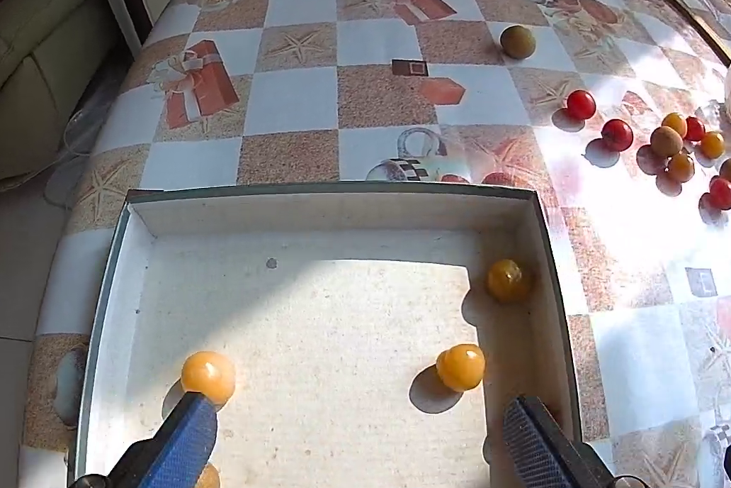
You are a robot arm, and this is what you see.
Checking: how far is the orange-yellow tomato seen at (460, 366) from the brown fruit seen at (664, 139)?
a) 3.1cm
b) 22.4cm
c) 11.6cm
d) 6.1cm
Answer:
b
What width must the gripper clear to close on the orange-yellow tomato seen at (460, 366)?
a) 8.8cm
b) 2.1cm
c) 4.3cm
Answer:
b
